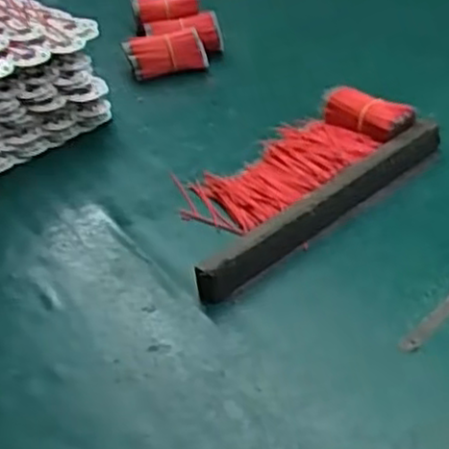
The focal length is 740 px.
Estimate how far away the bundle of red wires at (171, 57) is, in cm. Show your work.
Edge pixels: (128, 61), (204, 47)
Physical size ~ 7.4 cm
Size in the image = sqrt((204 - 128)**2 + (61 - 47)**2) = 77 px
Depth = focal length * physical size / size in the image = 740 * 7.4 / 77 = 71.1 cm
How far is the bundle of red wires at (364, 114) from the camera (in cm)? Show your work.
Edge pixels: (324, 98), (411, 125)
Physical size ~ 7.2 cm
Size in the image = sqrt((411 - 324)**2 + (125 - 98)**2) = 91 px
Depth = focal length * physical size / size in the image = 740 * 7.2 / 91 = 58.5 cm
